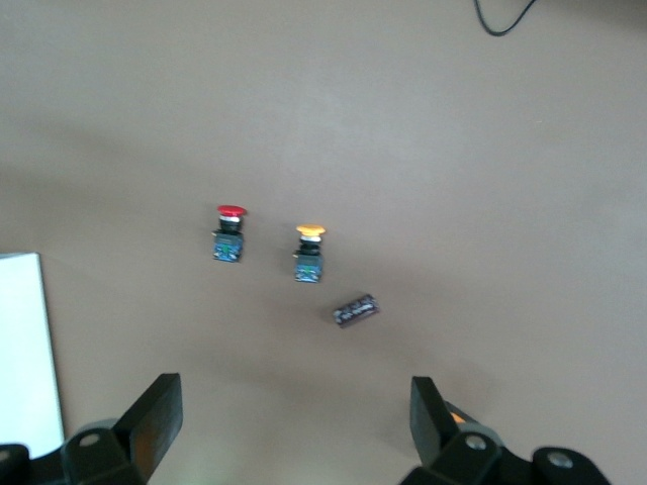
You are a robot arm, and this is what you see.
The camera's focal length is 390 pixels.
<question>relative position of the red-capped button wrt fingertips in gripper coords</question>
<answer>left 121 millimetres, up 60 millimetres, forward 399 millimetres</answer>
